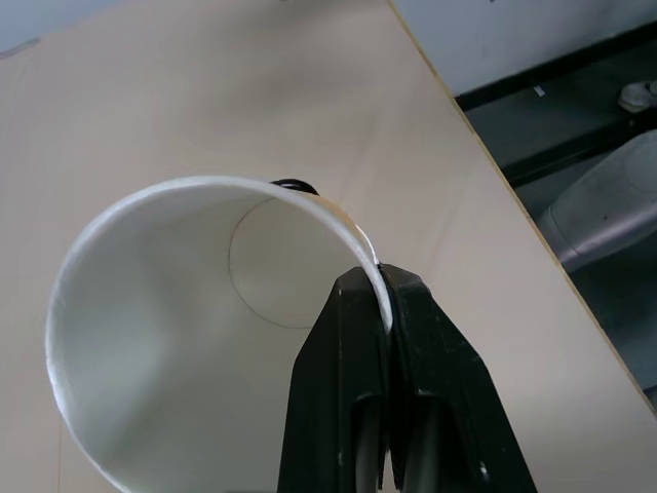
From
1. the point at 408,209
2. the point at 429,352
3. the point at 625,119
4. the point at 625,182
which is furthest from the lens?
the point at 625,119

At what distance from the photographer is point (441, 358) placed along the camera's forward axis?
0.063m

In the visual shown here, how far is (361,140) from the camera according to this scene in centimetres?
35.6

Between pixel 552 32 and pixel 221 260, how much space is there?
1.174 metres

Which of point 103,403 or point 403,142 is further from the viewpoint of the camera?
point 403,142

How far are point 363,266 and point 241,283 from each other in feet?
0.266

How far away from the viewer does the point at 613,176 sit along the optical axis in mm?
435

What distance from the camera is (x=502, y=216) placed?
0.306 m

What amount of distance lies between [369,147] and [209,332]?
0.856 ft

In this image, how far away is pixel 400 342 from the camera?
0.066 m

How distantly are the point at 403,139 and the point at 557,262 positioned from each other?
156mm

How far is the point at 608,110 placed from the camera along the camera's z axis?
1060 millimetres

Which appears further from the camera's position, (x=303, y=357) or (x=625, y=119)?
(x=625, y=119)

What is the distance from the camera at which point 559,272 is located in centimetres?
28.3

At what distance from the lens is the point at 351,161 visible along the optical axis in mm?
350

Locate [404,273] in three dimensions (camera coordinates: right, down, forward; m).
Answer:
(0.015, 0.005, 0.081)

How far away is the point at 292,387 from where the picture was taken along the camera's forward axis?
2.44 inches

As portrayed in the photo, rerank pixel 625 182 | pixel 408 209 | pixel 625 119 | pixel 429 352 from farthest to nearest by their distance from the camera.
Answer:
pixel 625 119 > pixel 625 182 > pixel 408 209 > pixel 429 352

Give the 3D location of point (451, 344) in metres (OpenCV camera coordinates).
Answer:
(0.020, 0.016, 0.065)

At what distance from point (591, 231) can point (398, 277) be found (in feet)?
1.663

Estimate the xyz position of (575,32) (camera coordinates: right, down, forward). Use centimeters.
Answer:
(62.3, -54.9, 101.7)

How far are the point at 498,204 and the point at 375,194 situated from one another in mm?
96
